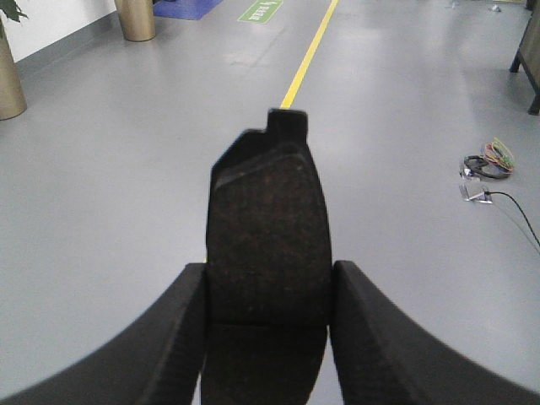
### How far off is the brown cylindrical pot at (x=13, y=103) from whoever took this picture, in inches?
Close to 84 inches.

